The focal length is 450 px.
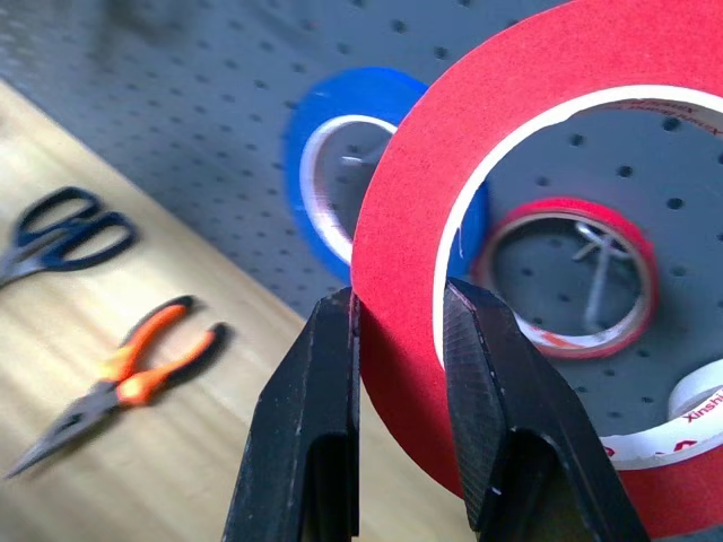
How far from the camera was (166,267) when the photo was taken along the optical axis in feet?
1.253

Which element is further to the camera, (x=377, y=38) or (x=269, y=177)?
(x=269, y=177)

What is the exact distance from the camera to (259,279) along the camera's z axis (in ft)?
1.382

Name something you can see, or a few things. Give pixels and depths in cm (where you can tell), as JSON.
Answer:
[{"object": "white roll", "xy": [696, 385]}, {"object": "thin red roll", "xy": [565, 277], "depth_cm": 23.2}]

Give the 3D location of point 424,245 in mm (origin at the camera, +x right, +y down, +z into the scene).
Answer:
(14, -5, 94)

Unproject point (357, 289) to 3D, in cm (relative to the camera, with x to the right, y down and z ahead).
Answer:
(0.0, 0.4, 9.6)

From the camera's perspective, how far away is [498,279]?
0.253 m

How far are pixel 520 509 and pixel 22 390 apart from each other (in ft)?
1.116

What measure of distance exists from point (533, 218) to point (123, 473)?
0.288 m

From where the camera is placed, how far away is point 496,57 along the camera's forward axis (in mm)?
90

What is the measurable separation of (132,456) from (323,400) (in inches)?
11.13

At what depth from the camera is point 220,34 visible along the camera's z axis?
271 millimetres

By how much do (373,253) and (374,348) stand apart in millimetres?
20

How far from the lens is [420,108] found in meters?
0.095

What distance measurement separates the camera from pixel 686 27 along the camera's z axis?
0.274ft

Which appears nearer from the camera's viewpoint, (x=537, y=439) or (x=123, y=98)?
(x=537, y=439)

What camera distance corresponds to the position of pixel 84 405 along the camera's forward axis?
11.54 inches

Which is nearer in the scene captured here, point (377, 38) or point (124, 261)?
point (377, 38)
